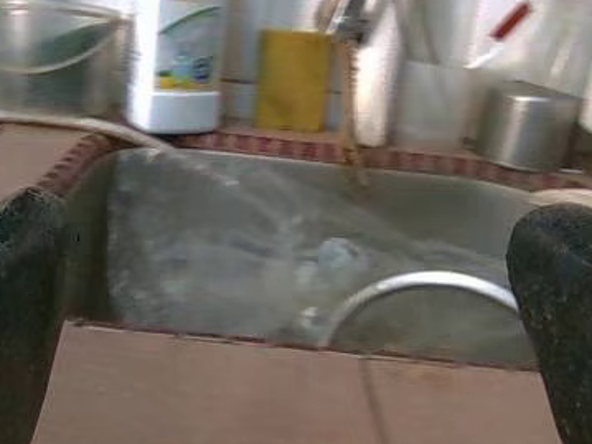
Q: Calculate the distance from the surface at (459,141) to the surface at (386,149).
A: 2.7 inches
Q: Length of the straight line joining the surface at (50,292) and the surface at (220,236)?
A: 18.1 inches
Q: For this image, determine the depth of the surface at (386,149).
A: 23.5 inches
Q: Does the gap between the lens and the surface at (459,141) exceed 40 inches?
A: no
Q: Am I right that the surface at (50,292) is closer to the camera than the surface at (99,65), or not?
A: yes
Q: I need to know: is the surface at (42,360) nearer the camera than the surface at (220,236) is?
A: yes
Q: Is it more than 10 inches from the camera to the surface at (549,18)?
A: yes
